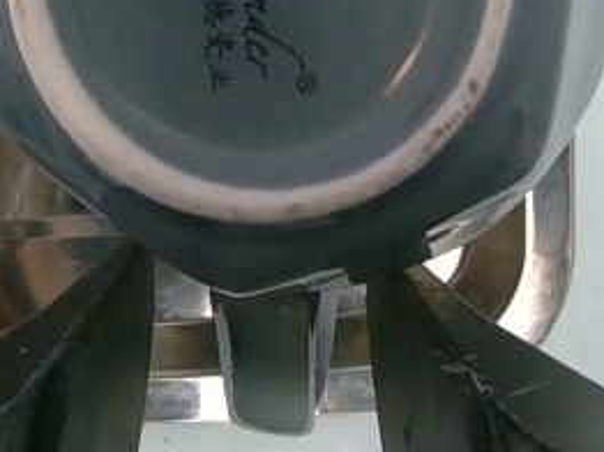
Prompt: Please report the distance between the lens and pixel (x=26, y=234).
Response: About 20.3 cm.

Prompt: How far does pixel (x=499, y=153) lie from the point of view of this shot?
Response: Around 8.4 cm.

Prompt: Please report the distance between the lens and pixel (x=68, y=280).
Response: Its depth is about 20.5 cm.

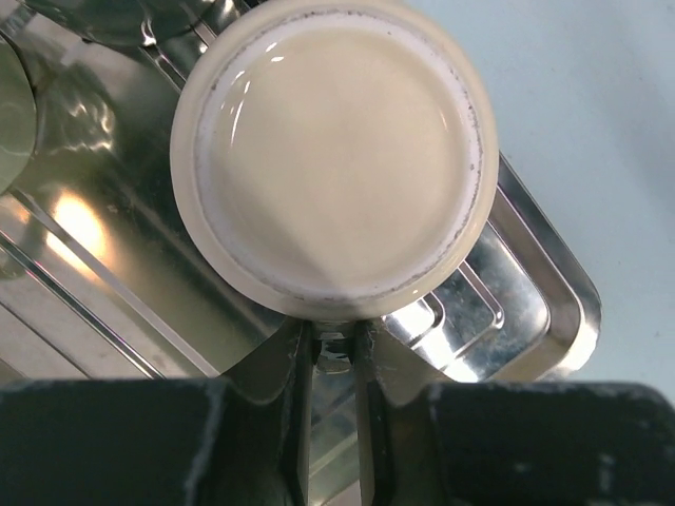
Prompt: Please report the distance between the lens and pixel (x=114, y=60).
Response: About 16.9 cm.

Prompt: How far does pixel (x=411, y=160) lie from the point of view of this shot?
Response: Around 10.4 cm.

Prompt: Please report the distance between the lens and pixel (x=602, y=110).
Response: Its depth is about 19.1 cm.

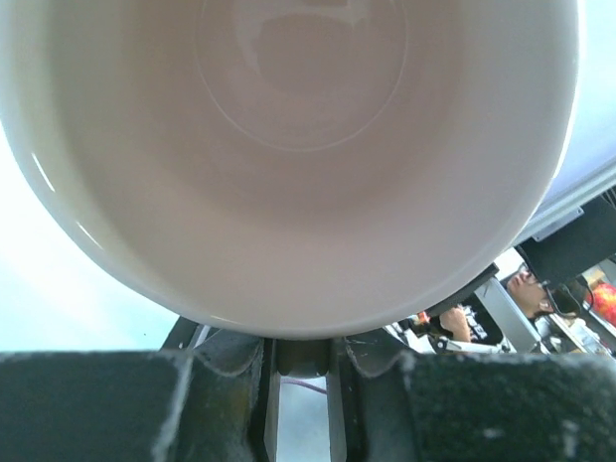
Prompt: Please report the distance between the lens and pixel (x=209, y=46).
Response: About 12.7 cm.

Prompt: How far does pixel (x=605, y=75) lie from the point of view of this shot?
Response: Around 66.2 cm.

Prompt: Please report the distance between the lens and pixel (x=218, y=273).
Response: Its depth is about 9.4 cm.

